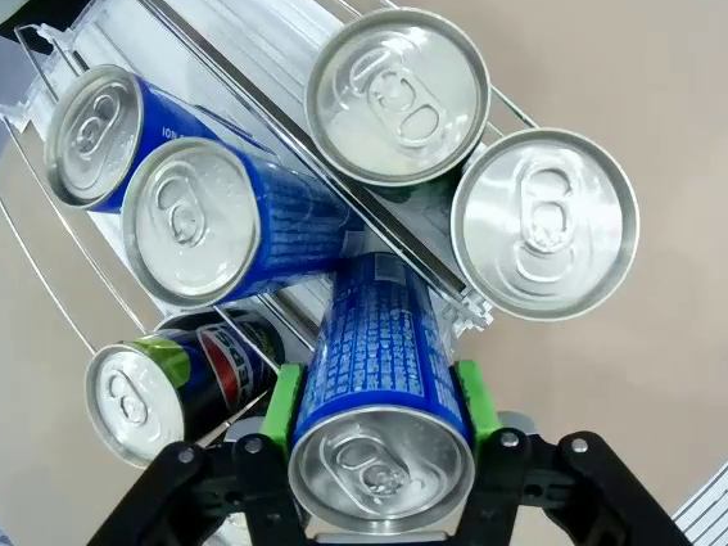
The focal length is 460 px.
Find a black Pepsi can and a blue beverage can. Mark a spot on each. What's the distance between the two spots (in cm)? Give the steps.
Black Pepsi can: at (144, 392), depth ≈ 15.4 cm
Blue beverage can: at (380, 365), depth ≈ 11.8 cm
Offset across the image ≈ 9.4 cm
Depth offset = 15.4 - 11.8 = 3.6 cm
Total distance = sqrt(offset across the image^2 + depth offset^2) = sqrt(9.4^2 + 3.6^2) = 10.1 cm
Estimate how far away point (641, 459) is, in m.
0.248
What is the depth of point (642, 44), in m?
0.244
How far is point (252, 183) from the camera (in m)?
0.120
